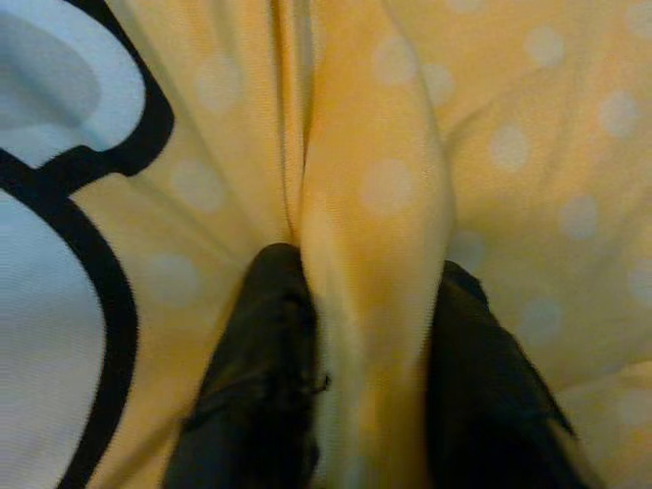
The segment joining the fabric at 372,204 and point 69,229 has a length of 57 millimeters.
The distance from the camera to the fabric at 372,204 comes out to 78 millimeters.
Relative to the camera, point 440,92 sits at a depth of 94 millimeters.
